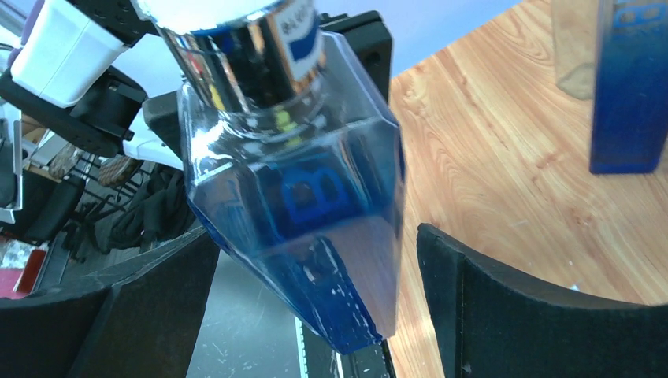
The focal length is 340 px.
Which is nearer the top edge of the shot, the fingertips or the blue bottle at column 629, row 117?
The blue bottle at column 629, row 117
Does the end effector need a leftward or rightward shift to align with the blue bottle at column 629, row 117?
Right
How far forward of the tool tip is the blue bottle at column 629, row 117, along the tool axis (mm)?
177 mm
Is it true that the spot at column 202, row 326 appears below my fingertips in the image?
Yes
